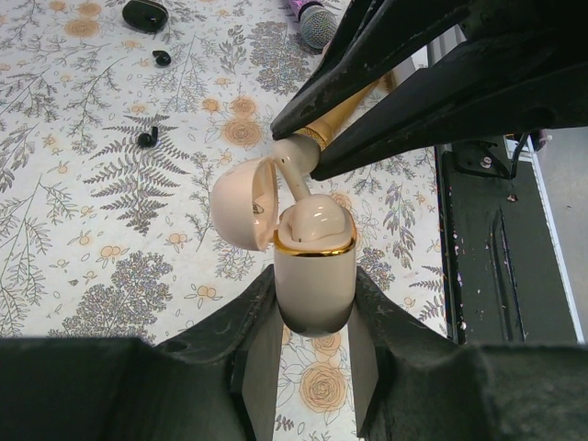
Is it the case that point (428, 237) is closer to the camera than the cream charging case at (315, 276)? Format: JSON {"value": false}
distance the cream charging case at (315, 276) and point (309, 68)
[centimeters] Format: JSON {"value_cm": 49.2}
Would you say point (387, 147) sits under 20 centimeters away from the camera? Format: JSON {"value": true}
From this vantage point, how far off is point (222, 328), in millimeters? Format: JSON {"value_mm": 87}
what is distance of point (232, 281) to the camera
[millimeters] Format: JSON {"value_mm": 369}
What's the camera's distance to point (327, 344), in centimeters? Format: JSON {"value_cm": 34.8}
